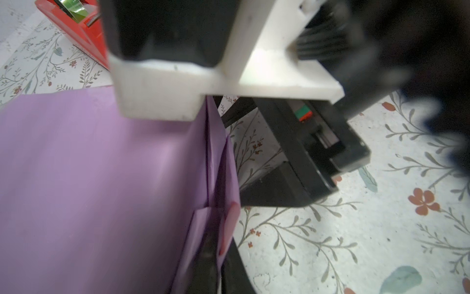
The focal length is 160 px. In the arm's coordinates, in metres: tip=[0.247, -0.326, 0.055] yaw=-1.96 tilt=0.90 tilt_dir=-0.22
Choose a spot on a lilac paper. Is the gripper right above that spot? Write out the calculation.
Lilac paper: pixel (103, 178)
Going straight down, the gripper lands at: (233, 234)
Error right in the picture: about -0.052 m
Error up in the picture: about 0.029 m
Picture right, in the arm's axes = (cos(yaw), sin(yaw)) = (cos(-1.96), sin(-1.96)) = (-0.379, -0.925)
Picture up, in the arm's axes = (-sin(yaw), cos(yaw)) = (0.925, -0.379)
Move = error right * picture right + error up * picture up = -0.052 * (-0.379, -0.925) + 0.029 * (0.925, -0.379) = (0.047, 0.037) m
Target = tip + move = (0.247, -0.326) + (0.047, 0.037) = (0.294, -0.289) m
Distance to move = sqrt(0.047^2 + 0.037^2) = 0.060 m
Lined up (within 0.02 m)? 0.060 >= 0.02, so no
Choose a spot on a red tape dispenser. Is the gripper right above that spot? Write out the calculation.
Red tape dispenser: pixel (74, 15)
Going straight down, the gripper lands at: (233, 234)
Error right in the picture: about -0.195 m
Error up in the picture: about 0.250 m
Picture right, in the arm's axes = (cos(yaw), sin(yaw)) = (cos(-1.96), sin(-1.96)) = (-0.379, -0.925)
Picture up, in the arm's axes = (-sin(yaw), cos(yaw)) = (0.925, -0.379)
Move = error right * picture right + error up * picture up = -0.195 * (-0.379, -0.925) + 0.250 * (0.925, -0.379) = (0.305, 0.086) m
Target = tip + move = (0.247, -0.326) + (0.305, 0.086) = (0.552, -0.240) m
Distance to move = sqrt(0.305^2 + 0.086^2) = 0.317 m
Lined up (within 0.02 m)? 0.317 >= 0.02, so no
